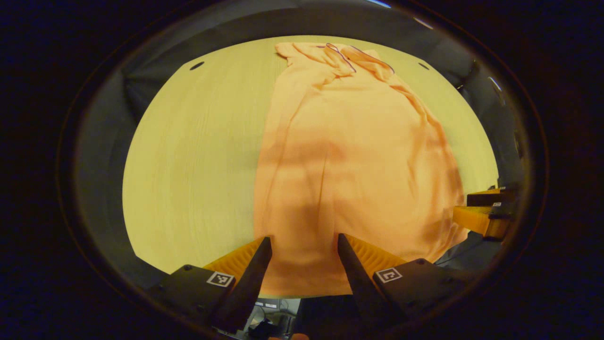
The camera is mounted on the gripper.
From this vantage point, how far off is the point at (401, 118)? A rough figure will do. 0.18 meters
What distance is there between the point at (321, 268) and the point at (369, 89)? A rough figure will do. 0.31 meters
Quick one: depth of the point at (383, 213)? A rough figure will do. 0.15 meters
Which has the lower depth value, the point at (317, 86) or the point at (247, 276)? the point at (247, 276)
